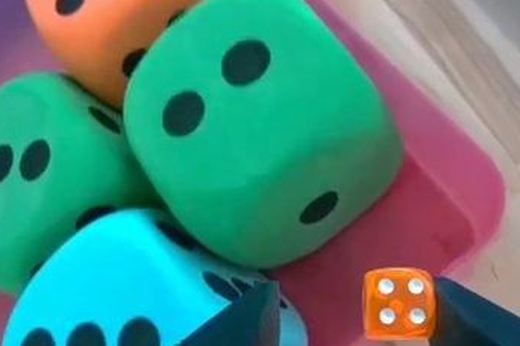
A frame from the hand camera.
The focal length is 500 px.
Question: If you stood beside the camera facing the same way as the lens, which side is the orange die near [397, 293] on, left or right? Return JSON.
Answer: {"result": "right"}

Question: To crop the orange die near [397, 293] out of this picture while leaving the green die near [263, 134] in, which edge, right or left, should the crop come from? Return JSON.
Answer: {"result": "right"}

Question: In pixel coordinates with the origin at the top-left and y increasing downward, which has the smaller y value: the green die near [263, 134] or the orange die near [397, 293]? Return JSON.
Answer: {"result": "the green die"}

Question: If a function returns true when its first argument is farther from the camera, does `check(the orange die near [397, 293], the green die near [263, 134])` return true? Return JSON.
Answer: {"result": "no"}

